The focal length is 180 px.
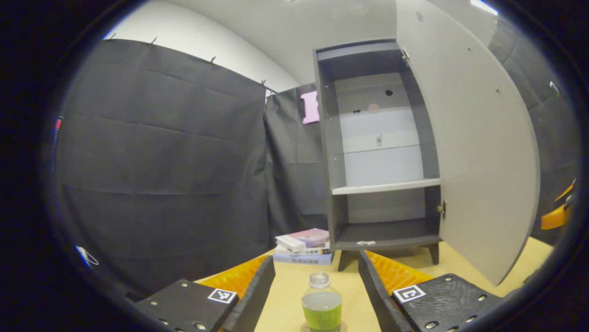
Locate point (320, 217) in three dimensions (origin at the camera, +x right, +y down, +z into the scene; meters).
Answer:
(0.166, 0.387, 1.113)

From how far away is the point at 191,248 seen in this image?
812 mm

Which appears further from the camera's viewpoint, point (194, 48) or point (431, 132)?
point (194, 48)

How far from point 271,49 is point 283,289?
307.4cm

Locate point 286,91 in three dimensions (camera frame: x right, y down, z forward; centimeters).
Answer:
(-8.5, -78.0, 151.1)

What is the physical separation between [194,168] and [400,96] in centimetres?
124.1

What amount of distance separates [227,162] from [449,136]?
46.26 inches

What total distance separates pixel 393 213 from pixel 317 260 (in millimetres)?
410

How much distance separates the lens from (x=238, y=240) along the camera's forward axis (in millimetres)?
1046

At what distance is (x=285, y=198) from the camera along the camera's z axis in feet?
4.07

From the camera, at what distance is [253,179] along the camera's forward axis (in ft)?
4.08

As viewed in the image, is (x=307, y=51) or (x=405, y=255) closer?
(x=405, y=255)

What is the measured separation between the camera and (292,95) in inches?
57.76

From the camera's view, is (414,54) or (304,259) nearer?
(414,54)

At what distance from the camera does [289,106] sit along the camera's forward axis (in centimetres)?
144.6

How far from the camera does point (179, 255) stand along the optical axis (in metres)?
0.73

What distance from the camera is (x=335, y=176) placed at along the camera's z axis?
62.3 centimetres

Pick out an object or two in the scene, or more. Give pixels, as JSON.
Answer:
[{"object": "bottle", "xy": [322, 307]}]
